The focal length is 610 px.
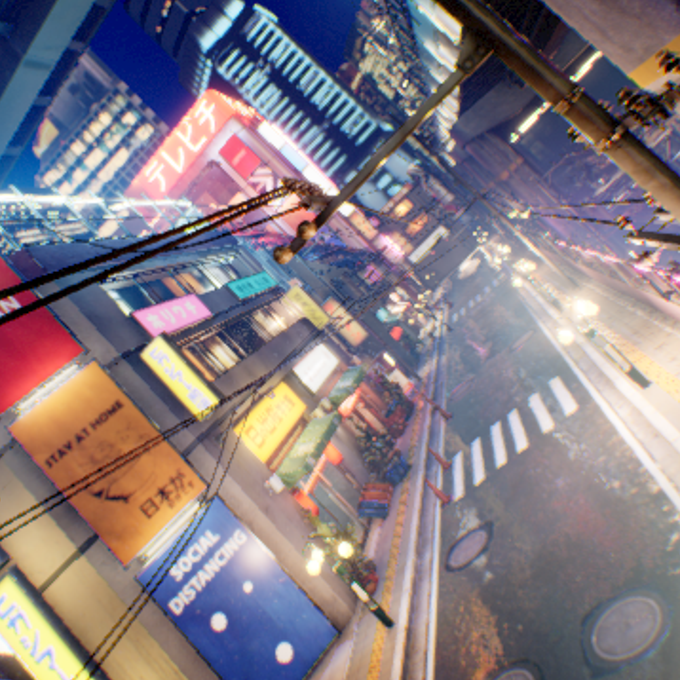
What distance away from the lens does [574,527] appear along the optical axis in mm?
12189

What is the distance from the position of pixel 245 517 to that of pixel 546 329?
573 inches

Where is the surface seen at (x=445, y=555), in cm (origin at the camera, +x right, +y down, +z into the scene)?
(229, 498, 1520)

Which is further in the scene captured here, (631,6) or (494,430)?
(494,430)

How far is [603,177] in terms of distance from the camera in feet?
136

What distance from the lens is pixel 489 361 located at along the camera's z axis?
27.4 m

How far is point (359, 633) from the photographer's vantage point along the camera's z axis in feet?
48.0

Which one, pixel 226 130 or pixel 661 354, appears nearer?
pixel 661 354

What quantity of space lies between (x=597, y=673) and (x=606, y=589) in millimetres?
1492

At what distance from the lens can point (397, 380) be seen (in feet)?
105

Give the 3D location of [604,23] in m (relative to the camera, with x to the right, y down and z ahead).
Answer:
(3.70, -4.57, 9.11)

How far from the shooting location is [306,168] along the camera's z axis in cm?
6366

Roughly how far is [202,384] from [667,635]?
36.1 ft

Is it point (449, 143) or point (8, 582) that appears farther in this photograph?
point (449, 143)

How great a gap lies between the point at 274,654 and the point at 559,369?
38.1ft

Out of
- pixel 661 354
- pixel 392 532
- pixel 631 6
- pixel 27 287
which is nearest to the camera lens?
pixel 27 287

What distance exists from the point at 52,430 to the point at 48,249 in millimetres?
5412

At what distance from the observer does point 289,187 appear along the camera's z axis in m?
4.46

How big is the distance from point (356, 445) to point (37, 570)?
1298 cm

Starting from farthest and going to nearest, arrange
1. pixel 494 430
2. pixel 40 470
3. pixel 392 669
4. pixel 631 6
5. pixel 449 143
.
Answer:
pixel 449 143 → pixel 494 430 → pixel 40 470 → pixel 392 669 → pixel 631 6

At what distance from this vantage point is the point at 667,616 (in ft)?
29.2

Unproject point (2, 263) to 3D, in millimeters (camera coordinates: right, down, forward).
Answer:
(-8968, -2045, 14811)

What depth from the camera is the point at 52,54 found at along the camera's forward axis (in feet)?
82.0
